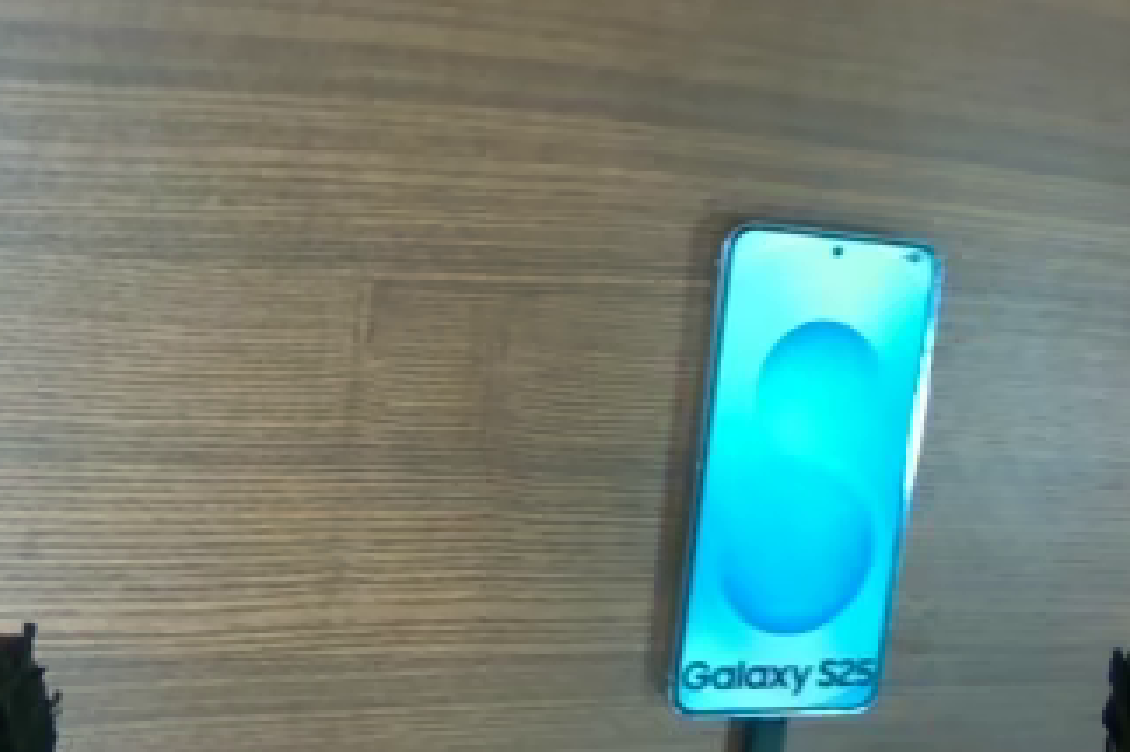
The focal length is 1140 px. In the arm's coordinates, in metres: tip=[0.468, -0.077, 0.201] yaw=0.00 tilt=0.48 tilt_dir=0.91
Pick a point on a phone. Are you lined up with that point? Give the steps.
Phone: pixel (827, 299)
Where the gripper would land: (349, 362)
Offset right in the image ≈ 0.135 m
Offset up in the image ≈ 0.016 m
Image right, in the arm's axes = (cos(yaw), sin(yaw)) = (cos(0.00), sin(0.00)) = (1.000, 0.000)
Image up, in the arm's axes = (-sin(yaw), cos(yaw)) = (0.000, 1.000)
Move = offset right × image right + offset up × image up = 0.135 × (1.000, 0.000) + 0.016 × (0.000, 1.000) = (0.135, 0.016) m
New position = tip + move = (0.468, -0.077) + (0.135, 0.016) = (0.603, -0.061) m
Distance to move = √(0.135² + 0.016²) = 0.136 m
Lined up (within 0.02 m)? 0.136 ≥ 0.02, so no
